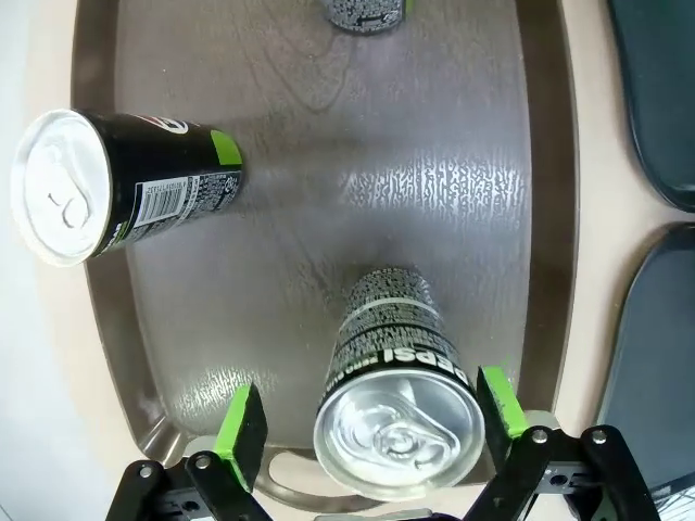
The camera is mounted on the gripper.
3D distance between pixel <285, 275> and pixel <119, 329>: 12.2 cm.
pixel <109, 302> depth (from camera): 22.3 cm.
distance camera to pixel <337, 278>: 22.2 cm.
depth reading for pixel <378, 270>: 21.7 cm.
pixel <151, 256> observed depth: 22.9 cm.
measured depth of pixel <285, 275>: 22.4 cm.
